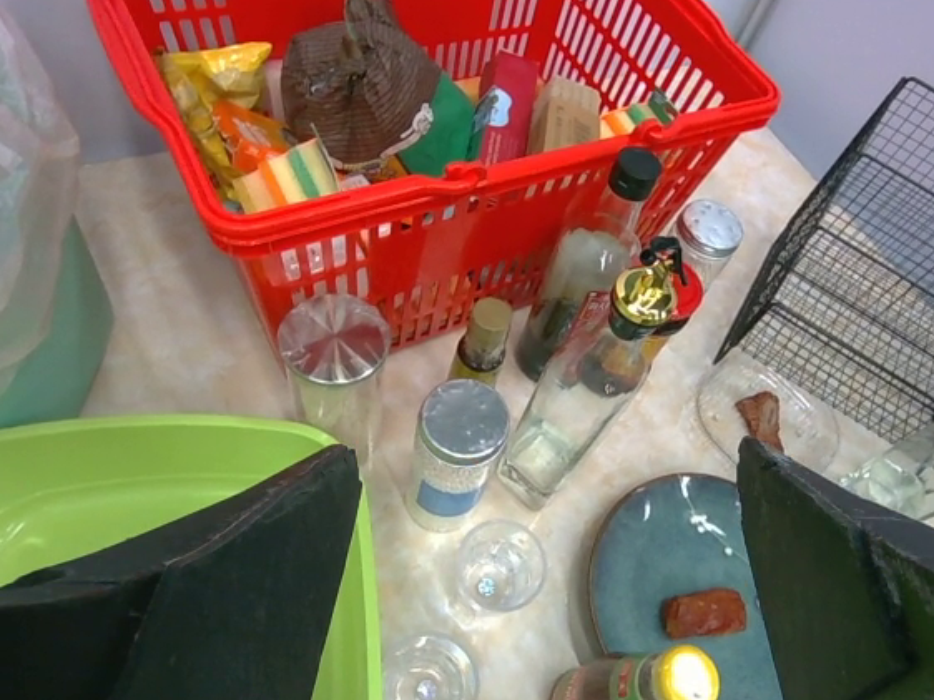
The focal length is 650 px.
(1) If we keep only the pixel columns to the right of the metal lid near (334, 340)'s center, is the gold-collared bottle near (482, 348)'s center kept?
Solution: yes
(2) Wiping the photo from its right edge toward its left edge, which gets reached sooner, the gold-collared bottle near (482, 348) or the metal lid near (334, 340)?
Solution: the gold-collared bottle
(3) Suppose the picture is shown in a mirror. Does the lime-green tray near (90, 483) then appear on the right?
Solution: yes
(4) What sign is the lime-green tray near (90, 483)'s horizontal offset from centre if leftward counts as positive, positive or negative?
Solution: positive
